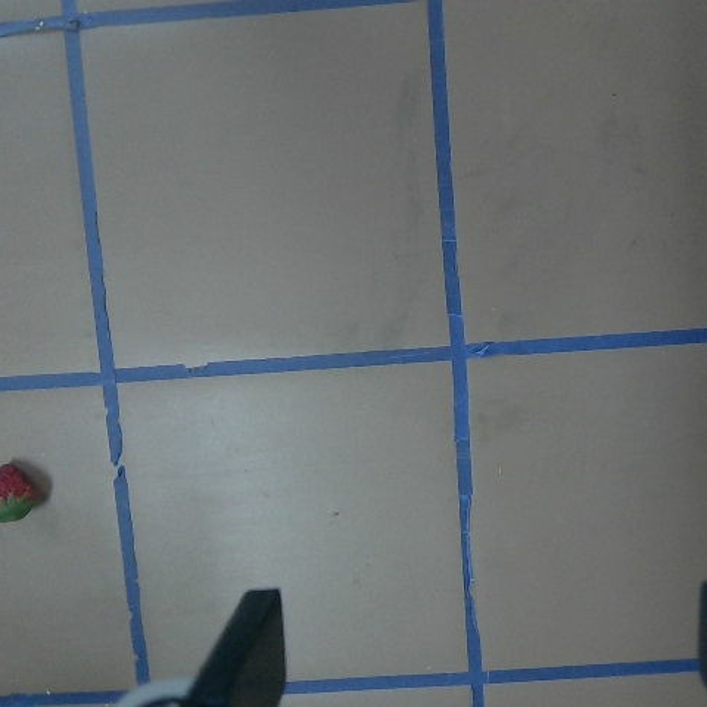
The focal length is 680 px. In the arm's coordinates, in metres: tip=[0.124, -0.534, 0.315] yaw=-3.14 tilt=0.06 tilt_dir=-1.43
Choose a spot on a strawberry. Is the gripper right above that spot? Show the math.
Strawberry: pixel (9, 497)
Spot straight below the gripper: (461, 419)
Gap right in the image: about -0.306 m
Gap up in the image: about -0.044 m
Image right, in the arm's axes = (cos(yaw), sin(yaw)) = (cos(-3.14), sin(-3.14)) = (-1.000, -0.002)
Image up, in the arm's axes = (-sin(yaw), cos(yaw)) = (0.002, -1.000)
Move = gap right * image right + gap up * image up = -0.306 * (-1.000, -0.002) + (-0.044) * (0.002, -1.000) = (0.306, 0.045) m
Goal = tip + move = (0.124, -0.534) + (0.306, 0.045) = (0.430, -0.489) m
Length of the move = sqrt(0.306^2 + 0.045^2) = 0.309 m
Lined up (within 0.02 m)? 0.309 >= 0.02, so no
